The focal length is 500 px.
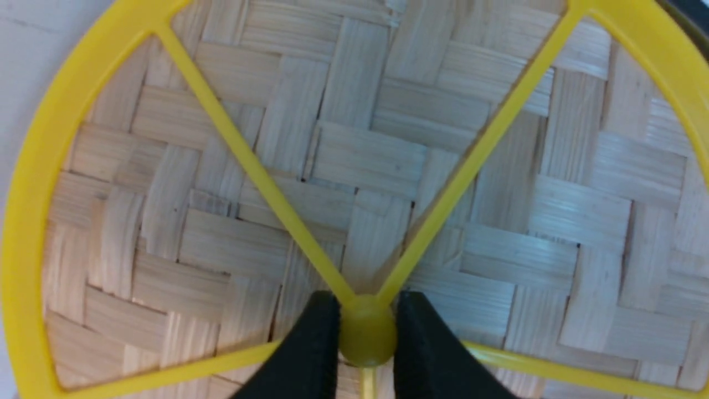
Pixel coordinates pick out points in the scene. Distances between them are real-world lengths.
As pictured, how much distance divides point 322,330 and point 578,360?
0.063 meters

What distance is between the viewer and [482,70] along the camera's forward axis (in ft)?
0.397

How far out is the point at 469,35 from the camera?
121 mm

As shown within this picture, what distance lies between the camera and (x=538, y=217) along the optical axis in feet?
0.389

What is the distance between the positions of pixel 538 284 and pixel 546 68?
0.169 feet

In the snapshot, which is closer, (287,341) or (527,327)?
(287,341)

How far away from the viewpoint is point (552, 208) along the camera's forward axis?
0.119 metres

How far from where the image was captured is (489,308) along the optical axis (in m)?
0.115

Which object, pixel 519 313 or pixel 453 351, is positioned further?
pixel 519 313

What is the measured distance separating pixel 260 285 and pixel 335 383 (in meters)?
0.028

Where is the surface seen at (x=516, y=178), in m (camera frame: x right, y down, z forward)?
(0.038, -0.007, 0.119)

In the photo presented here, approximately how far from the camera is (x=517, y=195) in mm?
119

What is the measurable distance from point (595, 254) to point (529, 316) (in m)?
0.022

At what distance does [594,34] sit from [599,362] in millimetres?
78

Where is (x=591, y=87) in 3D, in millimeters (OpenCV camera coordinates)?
(57, -29, 122)

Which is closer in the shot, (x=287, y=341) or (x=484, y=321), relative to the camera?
(x=287, y=341)

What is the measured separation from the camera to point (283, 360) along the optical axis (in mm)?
85

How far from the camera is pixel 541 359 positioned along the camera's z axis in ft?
0.379

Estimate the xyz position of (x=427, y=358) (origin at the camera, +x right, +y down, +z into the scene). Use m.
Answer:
(0.012, 0.026, 0.085)

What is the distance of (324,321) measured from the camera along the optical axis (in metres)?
0.099
